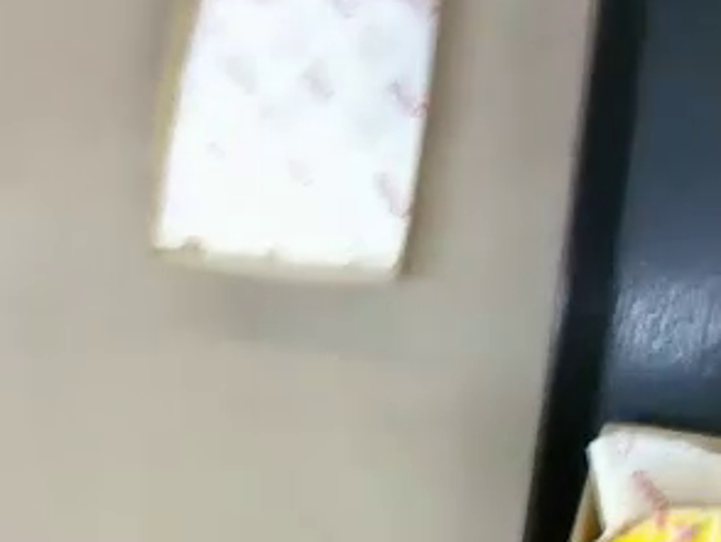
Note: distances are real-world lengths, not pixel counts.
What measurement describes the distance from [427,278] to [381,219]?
0.03 meters

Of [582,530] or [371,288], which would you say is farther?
[371,288]

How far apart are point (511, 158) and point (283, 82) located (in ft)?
0.39

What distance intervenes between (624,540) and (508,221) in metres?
0.14

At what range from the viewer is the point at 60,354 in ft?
1.59

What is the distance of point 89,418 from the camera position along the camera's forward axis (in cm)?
47.8

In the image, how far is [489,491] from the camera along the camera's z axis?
0.39 meters

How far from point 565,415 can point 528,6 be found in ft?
0.59

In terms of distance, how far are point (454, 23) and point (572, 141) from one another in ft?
0.26

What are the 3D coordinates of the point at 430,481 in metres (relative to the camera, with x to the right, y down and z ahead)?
(0.032, 0.097, 0.401)

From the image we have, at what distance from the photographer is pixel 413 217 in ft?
1.32

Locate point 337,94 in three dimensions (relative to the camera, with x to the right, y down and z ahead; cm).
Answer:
(-1.1, -8.3, 41.4)

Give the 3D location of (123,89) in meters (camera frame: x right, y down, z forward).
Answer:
(-0.128, -0.101, 0.469)

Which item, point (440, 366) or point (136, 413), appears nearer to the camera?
point (440, 366)

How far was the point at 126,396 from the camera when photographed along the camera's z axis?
0.47 meters

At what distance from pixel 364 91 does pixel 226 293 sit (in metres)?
0.12

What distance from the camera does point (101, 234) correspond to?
47.3cm

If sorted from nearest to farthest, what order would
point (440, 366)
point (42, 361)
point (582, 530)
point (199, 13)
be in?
point (582, 530) < point (440, 366) < point (199, 13) < point (42, 361)

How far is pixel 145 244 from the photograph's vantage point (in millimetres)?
462

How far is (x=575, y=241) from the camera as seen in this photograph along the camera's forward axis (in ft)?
1.14

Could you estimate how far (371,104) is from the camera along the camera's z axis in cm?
40.7

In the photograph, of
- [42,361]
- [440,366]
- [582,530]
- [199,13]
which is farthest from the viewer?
[42,361]

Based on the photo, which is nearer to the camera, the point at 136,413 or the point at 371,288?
the point at 371,288
